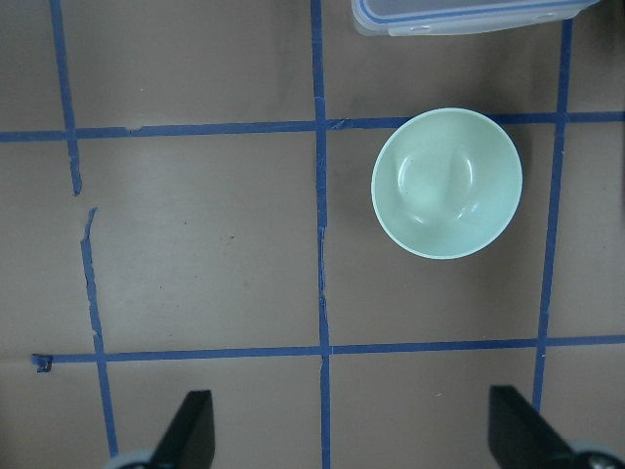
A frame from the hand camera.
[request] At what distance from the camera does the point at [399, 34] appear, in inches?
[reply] 14.5 inches
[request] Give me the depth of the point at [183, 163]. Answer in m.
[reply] 0.451 metres
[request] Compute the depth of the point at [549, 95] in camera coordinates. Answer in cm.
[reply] 44.1 centimetres
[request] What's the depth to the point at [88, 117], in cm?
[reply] 44.1 centimetres
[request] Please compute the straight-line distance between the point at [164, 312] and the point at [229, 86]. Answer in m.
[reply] 0.243 metres
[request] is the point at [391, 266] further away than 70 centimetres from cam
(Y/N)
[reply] N
